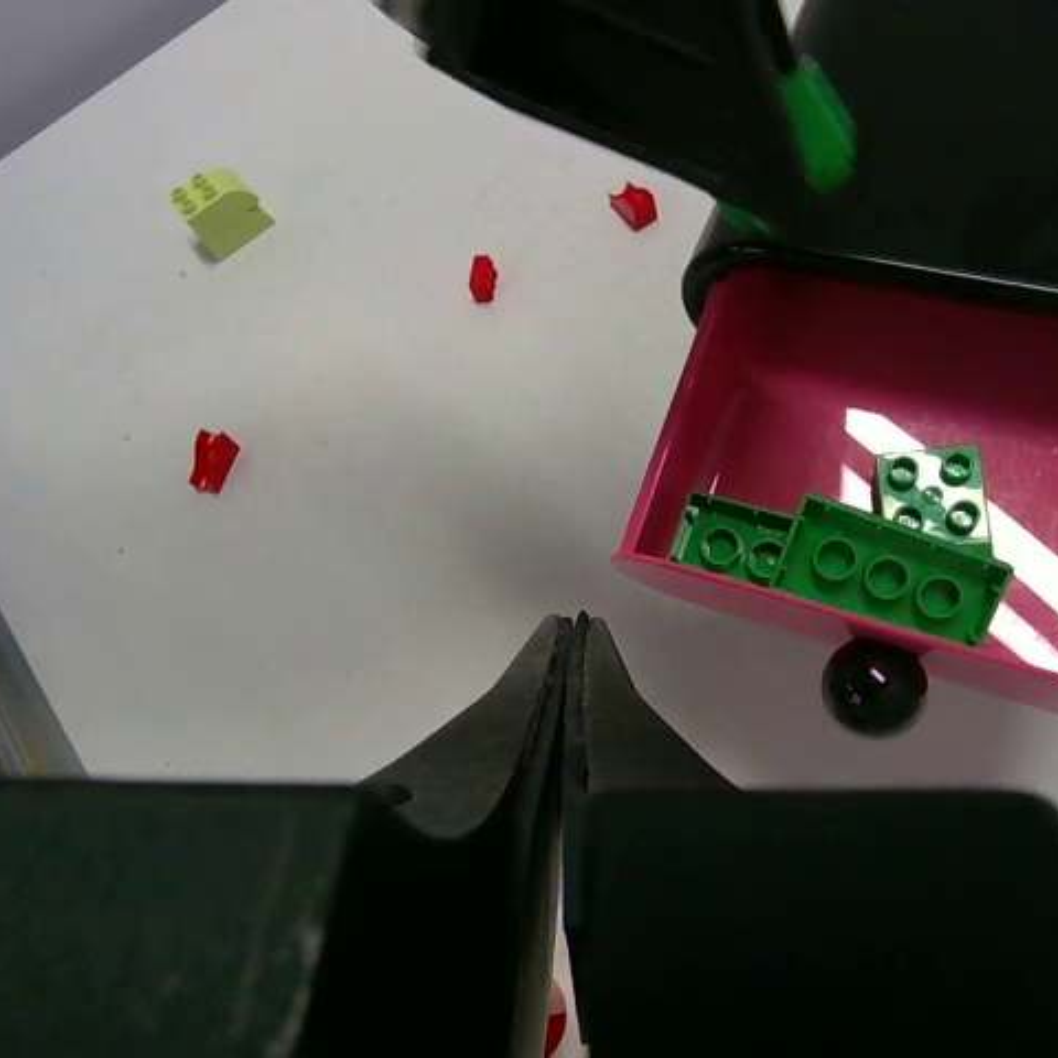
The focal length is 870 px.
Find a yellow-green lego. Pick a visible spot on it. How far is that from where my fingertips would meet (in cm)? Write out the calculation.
Where the fingertips would meet: pixel (574, 638), depth ≈ 14.9 cm
Yellow-green lego: pixel (225, 214), depth ≈ 56.8 cm
Ahead = object depth − fingertip depth = 56.8 − 14.9 = 41.9 cm
Right of the fingertips ≈ -24.9 cm
Down from the fingertips ≈ -23.4 cm
Total distance = √(ahead² + right² + down²) = √(41.9² + (-24.9)² + (-23.4)²) = 54.1 cm
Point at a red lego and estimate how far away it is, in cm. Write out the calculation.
Position in the image: (217, 450)
Edge pixels: (211, 493), (219, 432)
Size in the image = √((219 − 211)² + (493 − 432)²) = 62 px
Real size ≈ 3.6 cm
Depth = focal length × real size / size in the image = 870 × 3.6 / 62 = 50.5 cm
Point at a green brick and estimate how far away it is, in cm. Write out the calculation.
Position in the image: (854, 560)
Edge pixels: (790, 539), (995, 607)
Size in the image = √((995 − 790)² + (607 − 539)²) = 216 px
Real size ≈ 6.2 cm
Depth = focal length × real size / size in the image = 870 × 6.2 / 216 = 25.0 cm
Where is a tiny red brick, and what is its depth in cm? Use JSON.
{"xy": [486, 274], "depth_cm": 51.9}
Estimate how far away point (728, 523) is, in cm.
28.4
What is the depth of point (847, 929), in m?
0.030
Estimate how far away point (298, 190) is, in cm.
60.4
